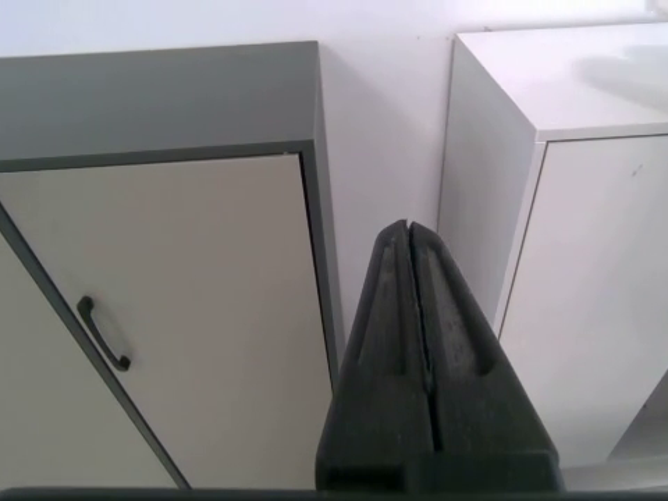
> Am I right that pixel [63, 191] is closer to the camera than pixel [280, 369], or not? (Y/N)
Y
> What's the depth of pixel [622, 137] in this frame? I need it in inches.
14.3
> Please tell me whether pixel [68, 174] or pixel [557, 308] is farther from the camera.
pixel [557, 308]
